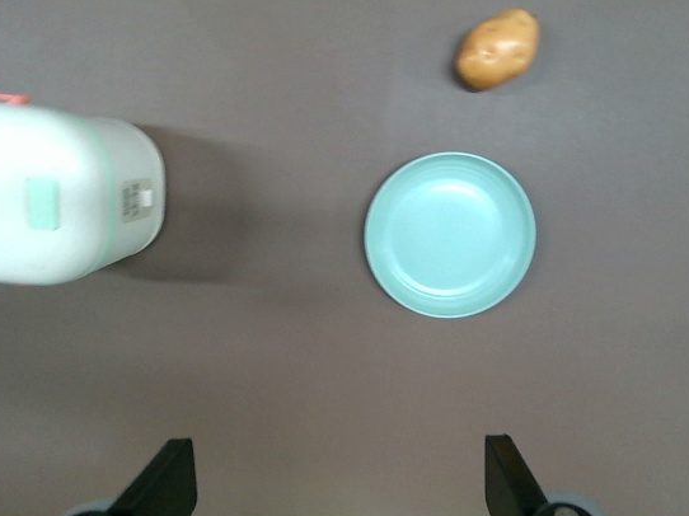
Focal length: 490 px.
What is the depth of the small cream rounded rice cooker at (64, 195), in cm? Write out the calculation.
Actual size ≈ 15.3 cm
Edge pixels: (64, 112), (64, 281)
Size in the image = 281 − 112 = 169 px
Distance = focal length × actual size ÷ size in the image = 490 × 15.3 ÷ 169 = 44.4 cm
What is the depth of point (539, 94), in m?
0.561
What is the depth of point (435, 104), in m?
0.566
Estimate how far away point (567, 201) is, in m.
0.585
